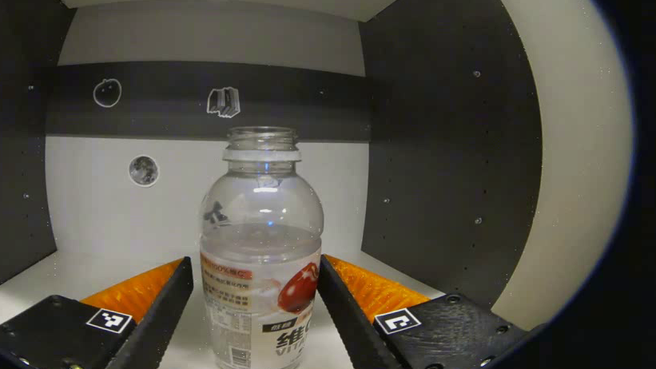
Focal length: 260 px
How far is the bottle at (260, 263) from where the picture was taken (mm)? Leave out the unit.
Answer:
99
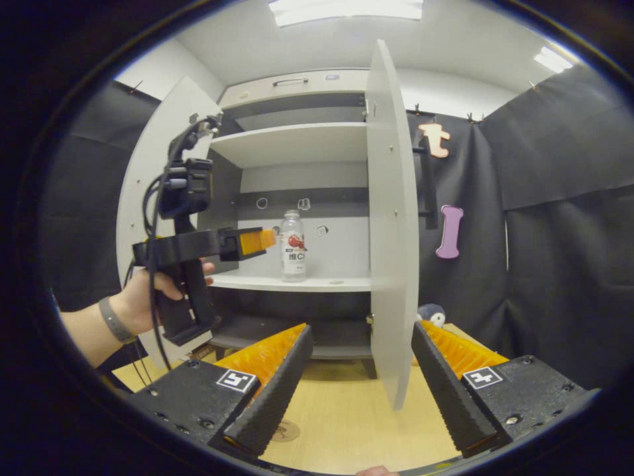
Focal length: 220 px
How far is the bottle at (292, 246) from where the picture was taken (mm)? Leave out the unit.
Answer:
554
